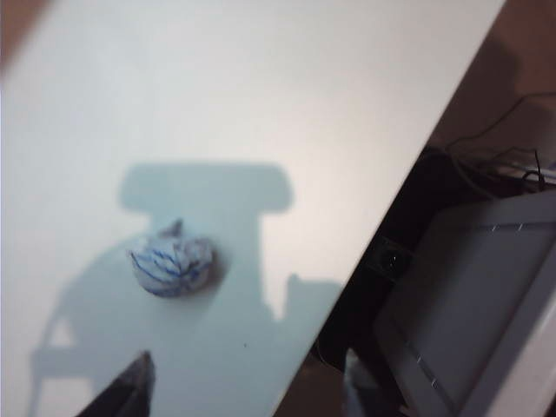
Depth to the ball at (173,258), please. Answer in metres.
0.19
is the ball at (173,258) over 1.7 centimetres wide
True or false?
true
